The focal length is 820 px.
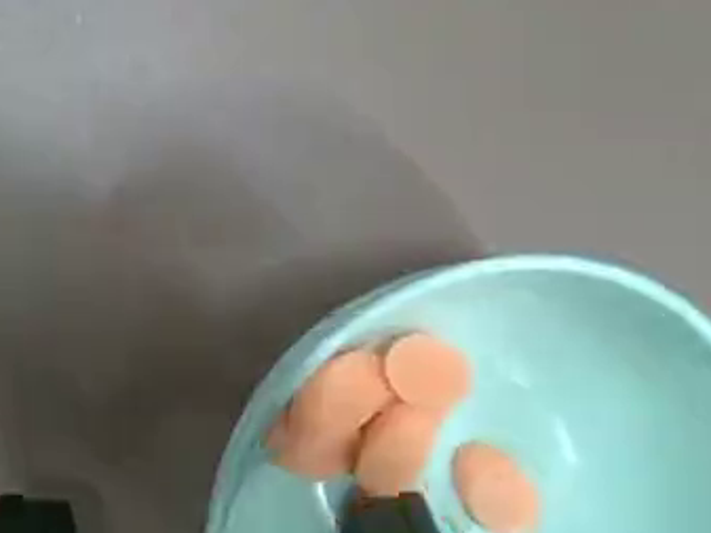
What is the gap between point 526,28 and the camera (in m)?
0.21

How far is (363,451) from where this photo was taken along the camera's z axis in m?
0.18

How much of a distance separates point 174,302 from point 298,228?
0.03 meters

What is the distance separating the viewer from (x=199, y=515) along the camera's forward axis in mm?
193

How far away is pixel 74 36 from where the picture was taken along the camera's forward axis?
17.4 centimetres

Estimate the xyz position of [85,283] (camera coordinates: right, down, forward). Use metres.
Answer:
(-0.061, 0.004, 0.180)

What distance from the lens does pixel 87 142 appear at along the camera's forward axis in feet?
0.58

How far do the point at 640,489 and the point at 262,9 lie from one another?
13.9cm

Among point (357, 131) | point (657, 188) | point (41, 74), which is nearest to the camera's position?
point (41, 74)

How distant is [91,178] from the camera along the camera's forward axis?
178 mm

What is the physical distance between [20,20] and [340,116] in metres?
0.07

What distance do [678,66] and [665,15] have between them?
1.3 cm

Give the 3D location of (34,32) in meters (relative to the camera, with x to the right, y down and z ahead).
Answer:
(-0.070, -0.051, 0.172)

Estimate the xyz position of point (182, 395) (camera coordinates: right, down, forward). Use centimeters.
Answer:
(-4.1, 3.0, 18.9)

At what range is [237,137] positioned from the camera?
0.19 metres

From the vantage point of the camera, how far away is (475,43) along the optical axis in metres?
0.20

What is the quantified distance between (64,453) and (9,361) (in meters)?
0.03

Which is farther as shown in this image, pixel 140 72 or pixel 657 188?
pixel 657 188

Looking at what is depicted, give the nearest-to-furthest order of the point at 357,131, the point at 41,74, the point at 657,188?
1. the point at 41,74
2. the point at 357,131
3. the point at 657,188

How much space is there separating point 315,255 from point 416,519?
78 millimetres

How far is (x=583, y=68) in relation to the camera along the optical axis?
8.37 inches

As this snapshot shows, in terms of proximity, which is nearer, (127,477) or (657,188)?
(127,477)

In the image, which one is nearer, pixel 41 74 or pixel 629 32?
pixel 41 74
